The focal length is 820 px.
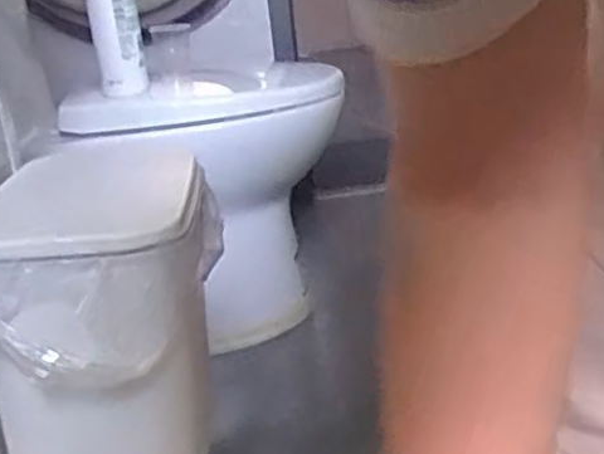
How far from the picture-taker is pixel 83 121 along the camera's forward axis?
1255 millimetres

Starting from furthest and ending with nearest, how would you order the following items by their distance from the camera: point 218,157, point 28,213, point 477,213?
point 218,157 → point 28,213 → point 477,213

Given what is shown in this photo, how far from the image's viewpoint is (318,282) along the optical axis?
4.970 ft

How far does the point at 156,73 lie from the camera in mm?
1356

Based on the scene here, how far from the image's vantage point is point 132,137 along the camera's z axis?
1.277 meters

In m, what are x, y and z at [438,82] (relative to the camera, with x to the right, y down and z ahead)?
(0.052, -0.056, 0.313)

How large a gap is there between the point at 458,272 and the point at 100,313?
30.9cm

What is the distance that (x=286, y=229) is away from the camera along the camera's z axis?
1462 millimetres

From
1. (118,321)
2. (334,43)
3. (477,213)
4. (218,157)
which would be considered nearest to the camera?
(477,213)

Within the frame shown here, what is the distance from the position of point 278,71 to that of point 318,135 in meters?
0.363

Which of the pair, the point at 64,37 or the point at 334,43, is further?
the point at 334,43

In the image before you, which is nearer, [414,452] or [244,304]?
[414,452]

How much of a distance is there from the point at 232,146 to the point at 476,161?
1.094 m

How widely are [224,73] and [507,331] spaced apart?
158.0cm

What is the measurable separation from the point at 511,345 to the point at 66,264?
0.334 metres

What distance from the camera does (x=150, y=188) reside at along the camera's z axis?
49.66 inches

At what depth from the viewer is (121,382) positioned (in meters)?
0.566

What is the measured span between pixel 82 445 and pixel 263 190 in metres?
0.851

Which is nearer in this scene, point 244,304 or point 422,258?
point 422,258

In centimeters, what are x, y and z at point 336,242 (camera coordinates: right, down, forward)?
(6.5, 2.8, 156.6)

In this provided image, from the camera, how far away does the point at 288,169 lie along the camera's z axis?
4.778 ft

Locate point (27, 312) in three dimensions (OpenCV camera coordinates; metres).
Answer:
(-0.182, 0.056, 0.549)

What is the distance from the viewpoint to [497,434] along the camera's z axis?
12.19 inches
